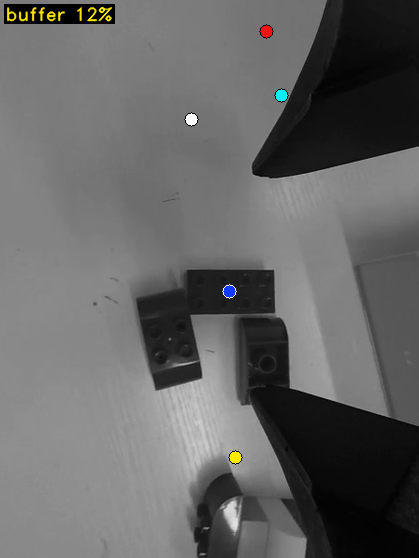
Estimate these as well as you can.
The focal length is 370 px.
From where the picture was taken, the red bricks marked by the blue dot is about 25.6 centimeters away.
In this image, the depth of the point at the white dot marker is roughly 28.0 centimeters.
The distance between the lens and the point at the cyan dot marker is 29.4 centimeters.
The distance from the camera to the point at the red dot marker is 29.5 centimeters.
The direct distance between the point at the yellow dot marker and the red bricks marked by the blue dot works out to 12.2 centimeters.
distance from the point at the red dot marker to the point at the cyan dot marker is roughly 5.6 centimeters
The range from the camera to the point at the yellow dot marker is 27.1 centimeters.
